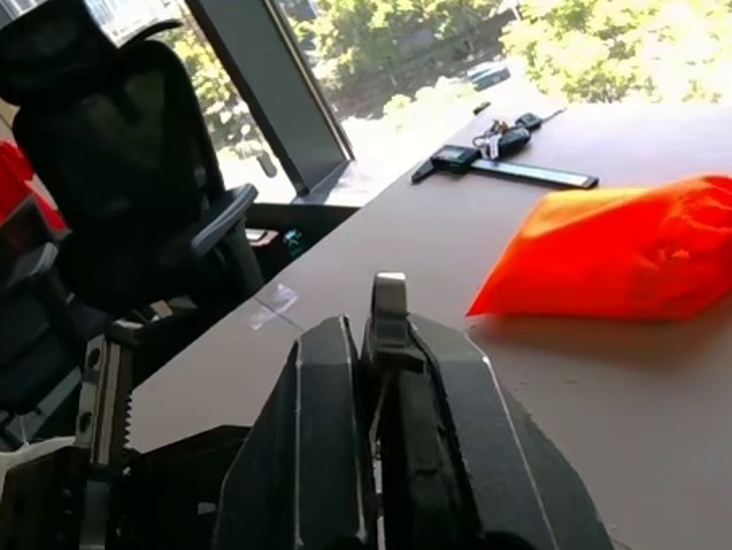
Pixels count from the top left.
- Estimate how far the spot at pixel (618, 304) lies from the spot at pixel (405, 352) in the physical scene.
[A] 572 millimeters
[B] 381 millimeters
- [B] 381 millimeters
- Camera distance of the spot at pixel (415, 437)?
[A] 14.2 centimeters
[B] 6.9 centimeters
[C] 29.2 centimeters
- [B] 6.9 centimeters
